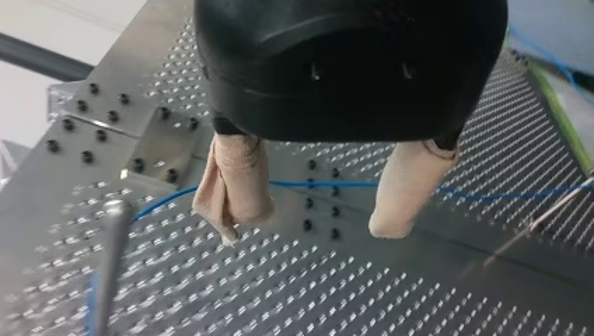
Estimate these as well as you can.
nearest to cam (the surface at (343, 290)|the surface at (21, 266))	The surface at (21, 266).
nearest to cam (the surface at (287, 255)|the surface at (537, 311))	The surface at (287, 255).
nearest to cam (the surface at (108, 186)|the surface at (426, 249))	The surface at (108, 186).
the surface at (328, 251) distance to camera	416 millimeters.
